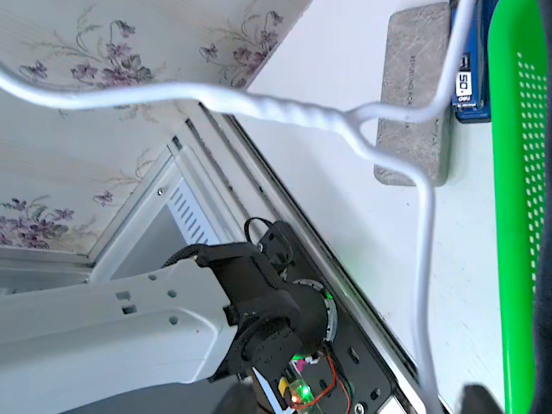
**Question:** Taking depth into account, what's the distance between the surface at <234, 172> and the surface at <520, 343>, in cm? Reply in plain English.
**Answer:** Looks like 38.5 centimeters.

**Question:** What's the length of the vector from the surface at <526, 308> to the surface at <40, 393>, in cm? Reply in plain English.
**Answer:** Somewhere around 26.1 centimeters.

**Question:** Judge whether the surface at <40, 393> lies more than 15 centimeters away from the camera. Write 1 for yes and 0 for no.
**Answer:** 1

**Question:** What's the depth to the surface at <234, 172>, in cm? Reply in plain English.
**Answer:** It's 58.0 centimeters away.

**Question:** What's the spatial distance between the surface at <118, 78> and the surface at <119, 4>, in cm? Reply in plain English.
**Answer:** Looks like 8.7 centimeters.

